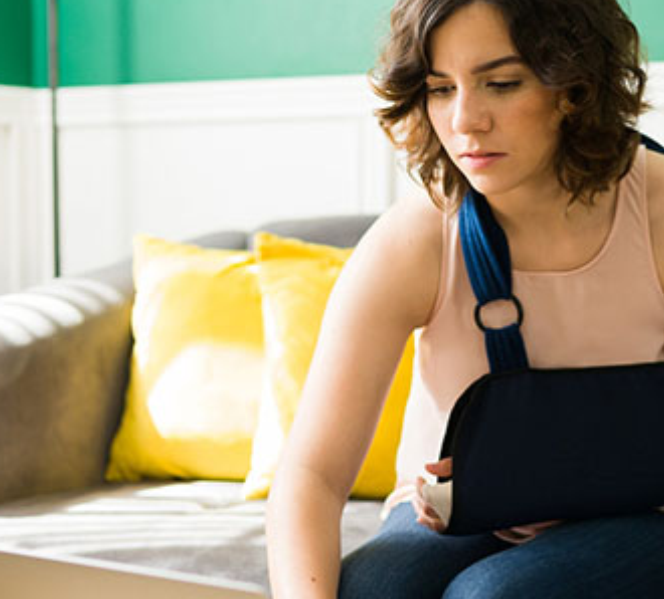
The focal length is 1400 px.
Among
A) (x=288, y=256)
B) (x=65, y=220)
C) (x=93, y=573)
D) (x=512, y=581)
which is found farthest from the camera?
(x=65, y=220)

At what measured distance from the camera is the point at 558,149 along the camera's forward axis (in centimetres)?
148

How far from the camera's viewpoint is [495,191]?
1431 millimetres

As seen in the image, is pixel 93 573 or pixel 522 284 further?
pixel 522 284

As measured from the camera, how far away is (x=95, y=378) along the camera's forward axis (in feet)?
7.56

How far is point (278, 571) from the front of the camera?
1.33 metres

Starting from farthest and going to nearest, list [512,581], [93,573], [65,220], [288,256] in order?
[65,220] → [288,256] → [512,581] → [93,573]

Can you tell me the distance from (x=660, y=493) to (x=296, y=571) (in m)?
0.40

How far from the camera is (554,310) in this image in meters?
1.47

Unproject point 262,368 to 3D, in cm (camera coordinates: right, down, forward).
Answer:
(-11, 11, 222)

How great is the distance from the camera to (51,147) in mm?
3154

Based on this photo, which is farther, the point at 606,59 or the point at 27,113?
the point at 27,113

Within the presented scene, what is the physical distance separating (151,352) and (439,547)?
0.93 meters

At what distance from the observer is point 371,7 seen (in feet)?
9.15

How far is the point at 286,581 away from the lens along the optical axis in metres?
1.31

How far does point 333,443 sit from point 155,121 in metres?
1.72

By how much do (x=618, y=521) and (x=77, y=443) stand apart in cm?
109

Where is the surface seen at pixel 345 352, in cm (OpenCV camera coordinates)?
(1, 6, 146)

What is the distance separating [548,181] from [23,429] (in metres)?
1.02

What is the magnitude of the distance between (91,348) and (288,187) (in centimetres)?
71

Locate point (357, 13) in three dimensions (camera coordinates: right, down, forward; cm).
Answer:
(5, -57, 280)

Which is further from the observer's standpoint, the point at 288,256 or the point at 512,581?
the point at 288,256

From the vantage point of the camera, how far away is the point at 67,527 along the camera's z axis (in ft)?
6.32
